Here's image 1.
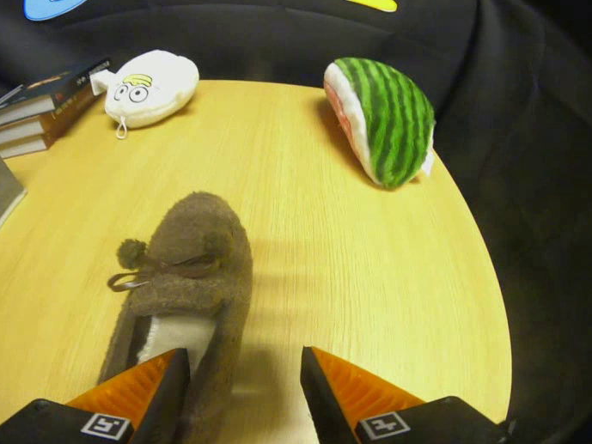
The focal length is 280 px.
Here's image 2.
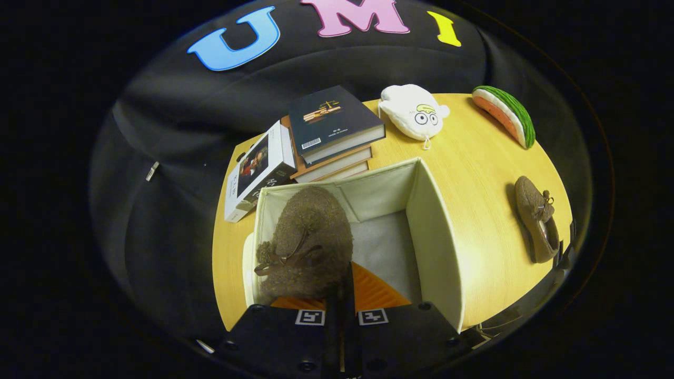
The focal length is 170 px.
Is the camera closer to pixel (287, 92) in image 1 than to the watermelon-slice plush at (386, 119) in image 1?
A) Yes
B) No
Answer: B
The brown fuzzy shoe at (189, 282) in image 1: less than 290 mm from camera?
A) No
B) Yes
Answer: B
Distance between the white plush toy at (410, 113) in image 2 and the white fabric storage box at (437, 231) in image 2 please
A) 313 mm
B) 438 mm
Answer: A
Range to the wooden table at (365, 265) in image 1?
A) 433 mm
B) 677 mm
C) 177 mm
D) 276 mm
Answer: D
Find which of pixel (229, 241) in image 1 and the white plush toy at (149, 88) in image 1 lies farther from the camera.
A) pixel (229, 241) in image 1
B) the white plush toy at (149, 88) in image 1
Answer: B
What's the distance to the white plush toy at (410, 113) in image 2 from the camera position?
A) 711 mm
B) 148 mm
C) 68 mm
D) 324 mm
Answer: D
